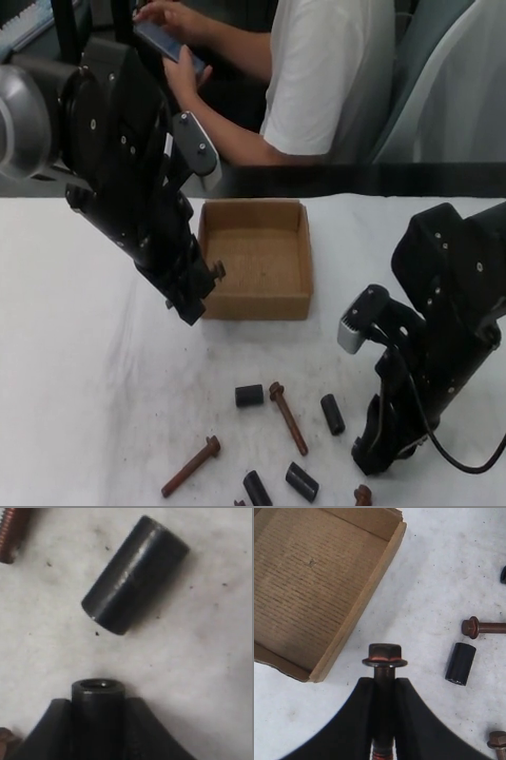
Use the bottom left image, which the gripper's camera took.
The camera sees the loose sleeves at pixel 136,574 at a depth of 10.3cm.
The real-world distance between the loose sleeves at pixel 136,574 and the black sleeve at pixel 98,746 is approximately 5.2cm.
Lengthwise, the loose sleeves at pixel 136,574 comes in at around 3.4cm.
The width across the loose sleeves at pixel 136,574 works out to 1.7cm.
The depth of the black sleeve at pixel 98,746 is 10.7cm.
